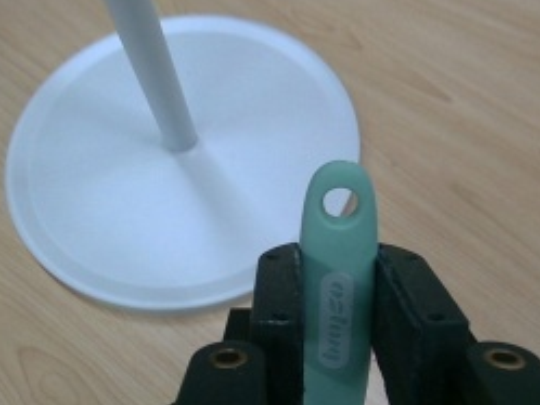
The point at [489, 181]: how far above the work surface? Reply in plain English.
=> It's 0.0 cm up.
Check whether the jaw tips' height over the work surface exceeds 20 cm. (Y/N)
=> N
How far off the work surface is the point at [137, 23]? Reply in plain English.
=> It's 9.1 cm up.
